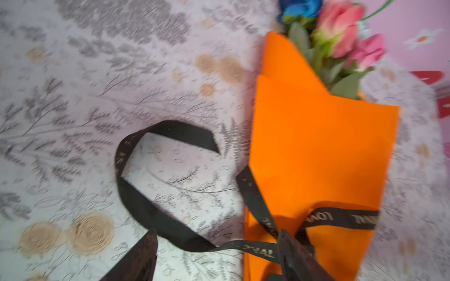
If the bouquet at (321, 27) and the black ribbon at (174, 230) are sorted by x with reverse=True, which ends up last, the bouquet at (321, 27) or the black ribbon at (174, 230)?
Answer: The black ribbon.
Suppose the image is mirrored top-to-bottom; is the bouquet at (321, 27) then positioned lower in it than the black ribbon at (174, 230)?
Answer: Yes.
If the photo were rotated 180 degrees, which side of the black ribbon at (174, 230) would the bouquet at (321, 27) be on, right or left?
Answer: Left.
